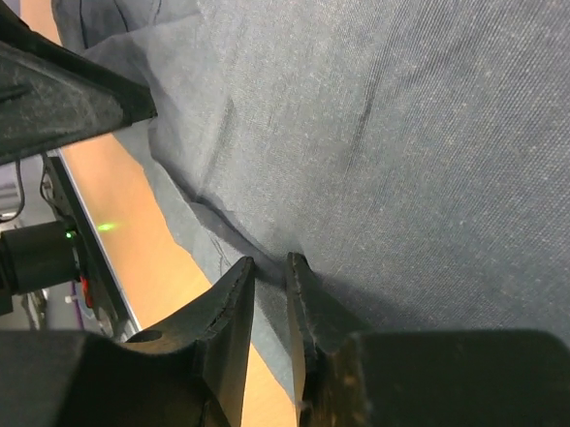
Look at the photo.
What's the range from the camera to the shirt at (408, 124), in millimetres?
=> 91 mm
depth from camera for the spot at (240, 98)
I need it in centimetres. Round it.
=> 14 cm
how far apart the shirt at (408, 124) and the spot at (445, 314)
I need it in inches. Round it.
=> 2 in
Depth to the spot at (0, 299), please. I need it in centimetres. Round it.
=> 32 cm
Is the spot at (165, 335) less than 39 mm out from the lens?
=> no
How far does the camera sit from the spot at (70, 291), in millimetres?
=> 456 mm
